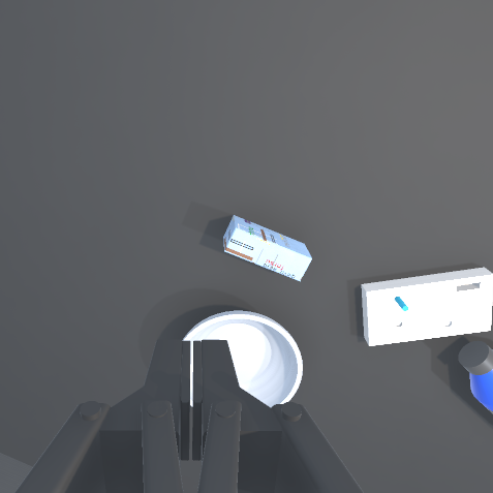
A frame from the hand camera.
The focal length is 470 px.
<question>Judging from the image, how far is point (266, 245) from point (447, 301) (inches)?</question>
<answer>About 7.4 in</answer>
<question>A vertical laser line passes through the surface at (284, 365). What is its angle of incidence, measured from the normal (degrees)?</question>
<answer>About 46 deg</answer>
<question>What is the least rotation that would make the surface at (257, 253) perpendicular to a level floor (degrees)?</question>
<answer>About 90 deg</answer>
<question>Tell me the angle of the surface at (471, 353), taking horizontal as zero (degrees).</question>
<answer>About 90 deg</answer>
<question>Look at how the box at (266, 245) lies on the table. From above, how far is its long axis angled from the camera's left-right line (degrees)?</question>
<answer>About 25 deg</answer>
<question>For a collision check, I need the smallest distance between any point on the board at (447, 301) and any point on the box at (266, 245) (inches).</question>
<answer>About 2.7 in</answer>
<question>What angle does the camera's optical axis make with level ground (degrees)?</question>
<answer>About 69 deg</answer>
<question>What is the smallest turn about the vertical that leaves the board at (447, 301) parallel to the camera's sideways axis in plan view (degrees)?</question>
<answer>About 8 deg</answer>
